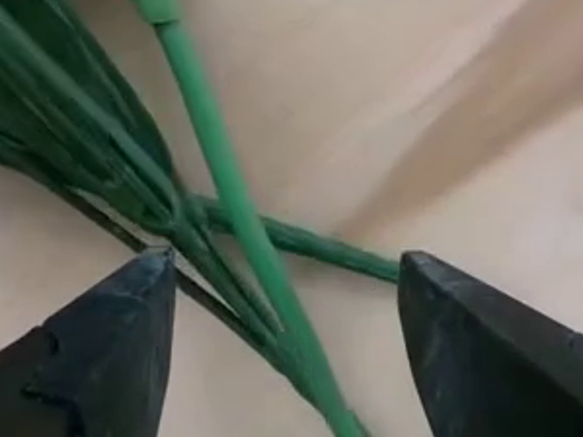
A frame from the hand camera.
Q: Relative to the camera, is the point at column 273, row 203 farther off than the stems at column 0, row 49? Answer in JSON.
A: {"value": true}
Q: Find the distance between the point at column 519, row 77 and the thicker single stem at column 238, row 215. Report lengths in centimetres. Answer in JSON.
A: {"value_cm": 6.6}
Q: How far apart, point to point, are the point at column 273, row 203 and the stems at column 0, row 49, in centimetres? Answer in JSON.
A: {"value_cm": 5.7}
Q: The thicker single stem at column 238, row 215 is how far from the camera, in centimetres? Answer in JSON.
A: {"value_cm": 11.6}
